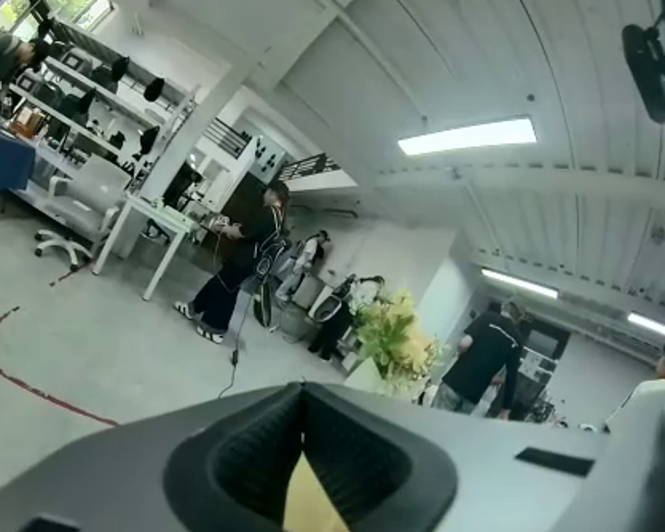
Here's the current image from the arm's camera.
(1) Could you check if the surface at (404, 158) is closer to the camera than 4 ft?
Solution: Nope
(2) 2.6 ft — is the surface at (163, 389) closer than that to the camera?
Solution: Nope
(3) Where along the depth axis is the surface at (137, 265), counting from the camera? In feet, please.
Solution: 7.2 ft
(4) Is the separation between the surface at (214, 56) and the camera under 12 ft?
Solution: Yep
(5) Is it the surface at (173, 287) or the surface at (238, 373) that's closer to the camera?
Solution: The surface at (238, 373)
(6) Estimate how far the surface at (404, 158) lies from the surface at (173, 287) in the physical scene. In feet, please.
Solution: 10.5 ft
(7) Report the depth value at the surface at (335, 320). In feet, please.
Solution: 10.9 ft
